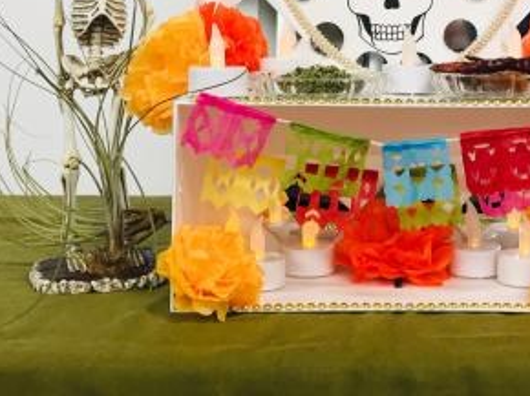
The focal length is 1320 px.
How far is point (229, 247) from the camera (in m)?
0.878
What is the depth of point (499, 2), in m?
1.050
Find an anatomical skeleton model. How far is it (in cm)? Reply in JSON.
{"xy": [97, 68], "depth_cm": 94.5}
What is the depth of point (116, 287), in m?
0.920
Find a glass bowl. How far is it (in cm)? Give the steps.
Pixel: (318, 86)
Opposite edges: (253, 86), (382, 86)
Size in pixels = 382 - 253 = 129 px
Physical size ≈ 9.2 cm
Distance from the camera = focal length * physical size / size in pixels = 1320 * 9.2 / 129 = 94.1 cm
